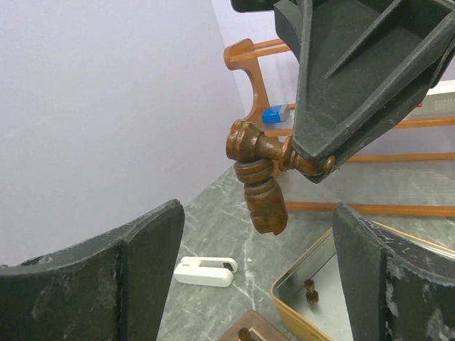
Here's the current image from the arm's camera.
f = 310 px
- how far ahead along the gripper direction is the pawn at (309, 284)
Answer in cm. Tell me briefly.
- 6.3 centimeters in the pointing direction.
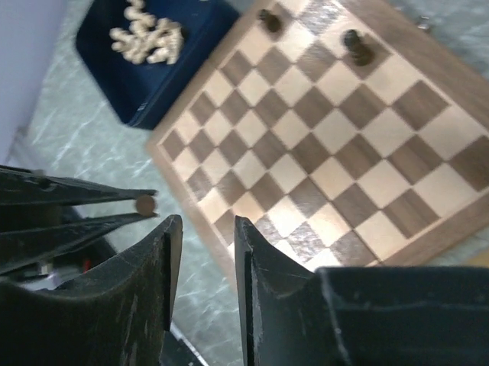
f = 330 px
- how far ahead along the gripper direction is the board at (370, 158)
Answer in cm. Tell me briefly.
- 11.4 centimeters in the pointing direction.
